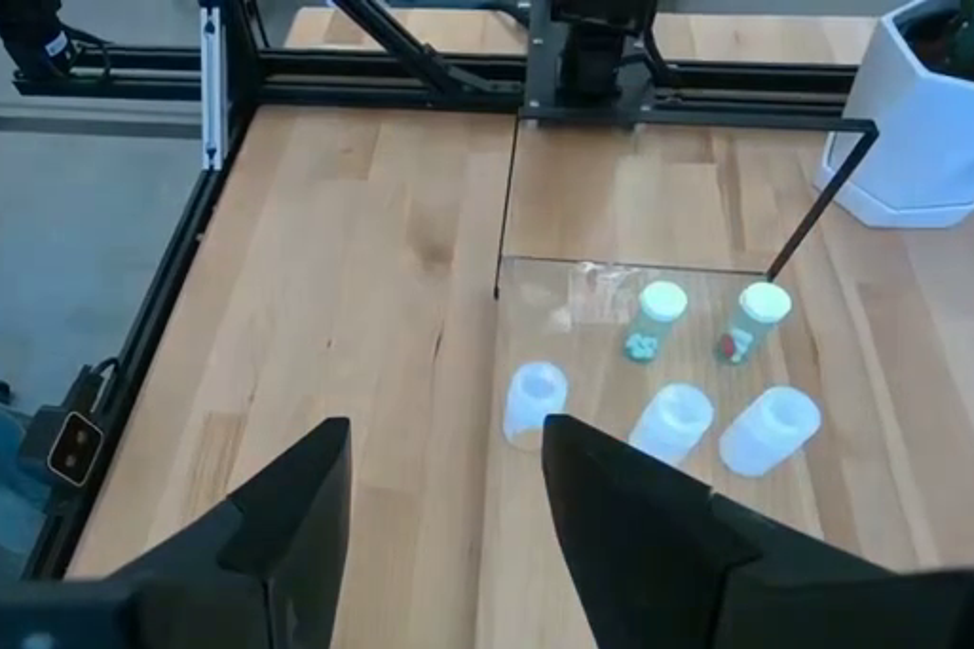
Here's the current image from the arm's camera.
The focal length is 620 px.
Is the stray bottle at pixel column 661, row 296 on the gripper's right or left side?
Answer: Right.
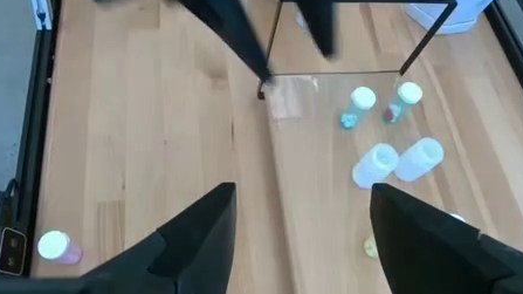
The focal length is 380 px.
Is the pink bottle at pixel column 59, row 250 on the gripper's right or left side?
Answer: Left.
